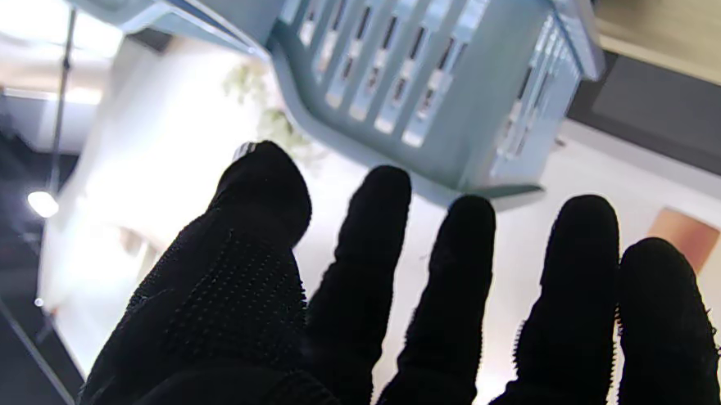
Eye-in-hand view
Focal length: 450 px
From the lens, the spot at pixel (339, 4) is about 28.6 cm away.
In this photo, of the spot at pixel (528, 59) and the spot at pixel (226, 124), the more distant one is the spot at pixel (226, 124).
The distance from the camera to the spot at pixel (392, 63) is 26.6 cm.
